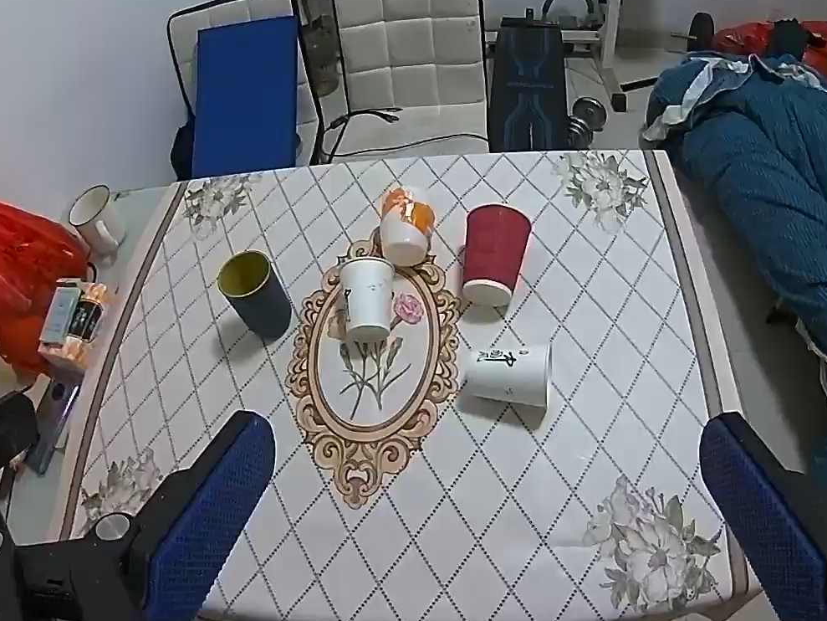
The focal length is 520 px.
> What depth would a depth sensor at the camera report for the orange-and-white cup near 404,211?
about 68.1 cm
> Measure the width of the white paper cup near 515,373 from the image.
about 6.1 cm
> I'd like to know the width of the orange-and-white cup near 404,211.
about 7.1 cm
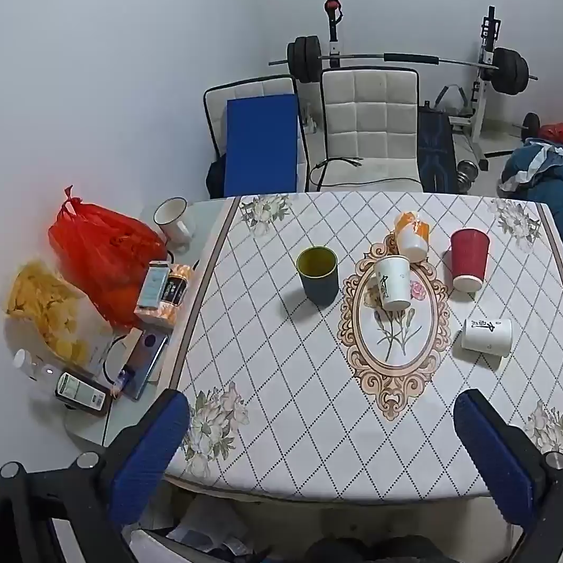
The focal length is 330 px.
> What depth would a depth sensor at the camera report for the mug near 172,217?
about 74.8 cm
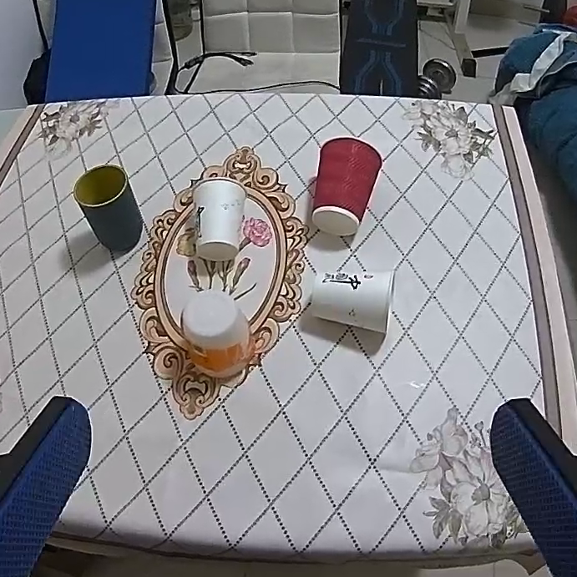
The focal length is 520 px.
> What depth would a depth sensor at the camera report for the plain white cup near 355,299?
about 56.6 cm
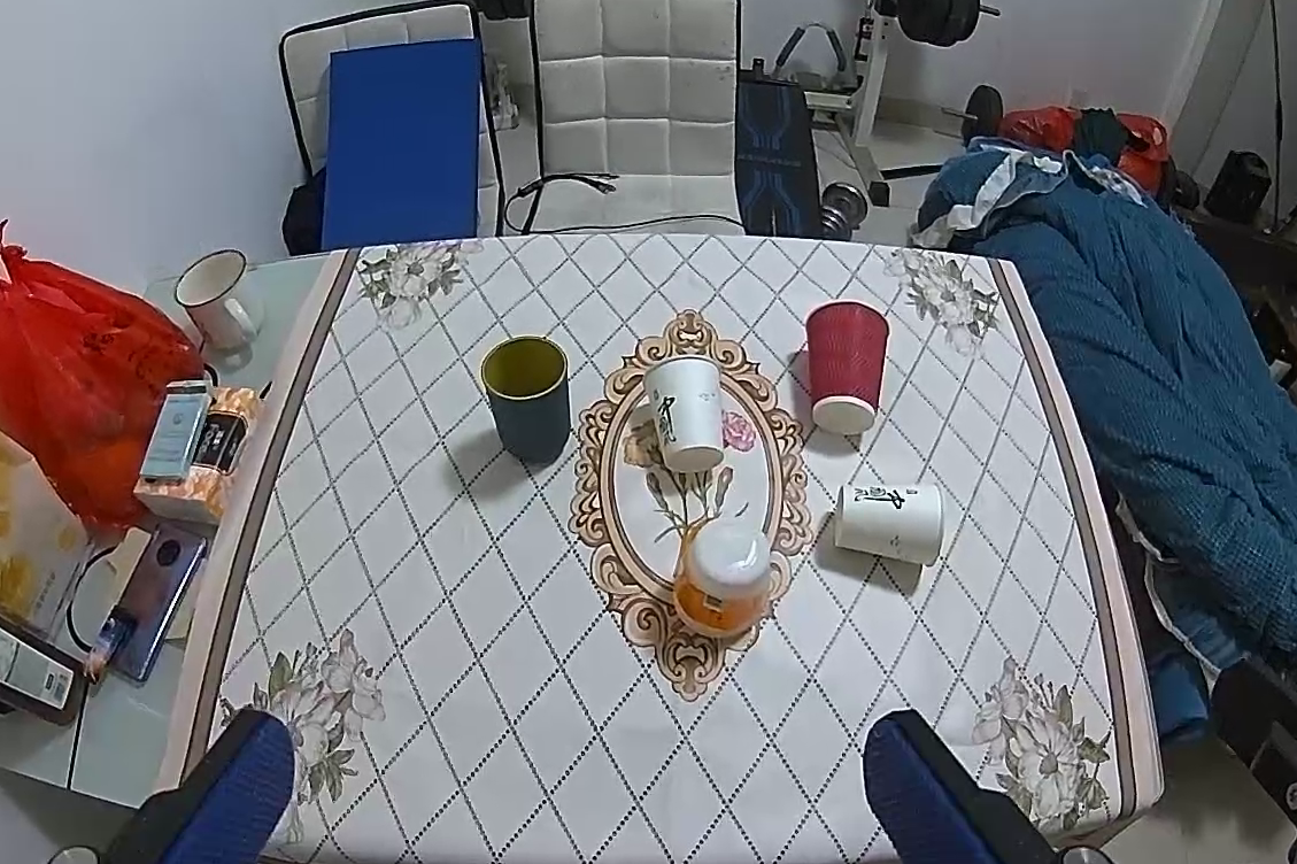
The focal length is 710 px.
> What depth would a depth sensor at the camera report for the red bag near 68,359?
about 56.8 cm
